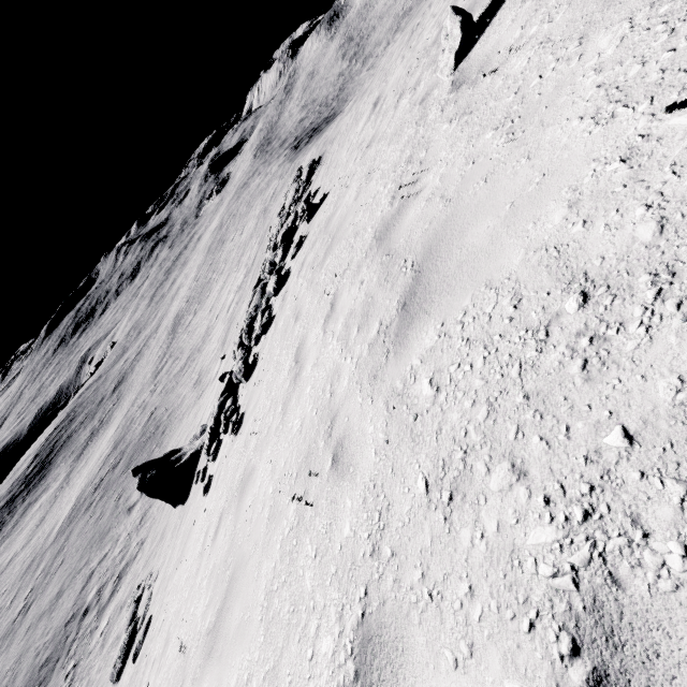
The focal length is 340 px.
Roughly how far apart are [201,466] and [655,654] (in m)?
13.6

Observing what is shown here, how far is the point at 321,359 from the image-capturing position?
14.0 feet

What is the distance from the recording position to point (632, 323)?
4.15 feet

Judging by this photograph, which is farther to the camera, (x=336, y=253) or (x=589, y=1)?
(x=336, y=253)

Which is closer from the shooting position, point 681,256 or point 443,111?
point 681,256

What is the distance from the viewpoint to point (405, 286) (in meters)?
3.06

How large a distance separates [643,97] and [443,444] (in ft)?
6.62

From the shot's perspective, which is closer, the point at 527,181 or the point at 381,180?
the point at 527,181

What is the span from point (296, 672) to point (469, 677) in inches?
59.6

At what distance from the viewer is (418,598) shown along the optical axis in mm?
1564

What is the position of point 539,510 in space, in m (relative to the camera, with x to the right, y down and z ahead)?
(0.71, 0.60, 1.24)

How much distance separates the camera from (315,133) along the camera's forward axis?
43.2 m

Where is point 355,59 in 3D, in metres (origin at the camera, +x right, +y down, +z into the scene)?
(2.42, -55.64, 67.31)

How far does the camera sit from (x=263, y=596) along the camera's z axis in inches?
123

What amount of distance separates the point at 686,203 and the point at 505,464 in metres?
1.22

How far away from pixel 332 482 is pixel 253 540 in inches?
76.6

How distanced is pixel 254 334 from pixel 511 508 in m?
9.79

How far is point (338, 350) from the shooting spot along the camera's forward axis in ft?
12.5

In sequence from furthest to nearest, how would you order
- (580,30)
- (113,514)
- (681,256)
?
(113,514)
(580,30)
(681,256)

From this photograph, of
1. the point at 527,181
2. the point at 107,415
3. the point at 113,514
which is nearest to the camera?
the point at 527,181

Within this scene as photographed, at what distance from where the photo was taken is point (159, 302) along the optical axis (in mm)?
76562

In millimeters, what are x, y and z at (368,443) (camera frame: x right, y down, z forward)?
(182, 724, 2477)

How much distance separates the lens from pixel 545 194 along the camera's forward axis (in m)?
2.01
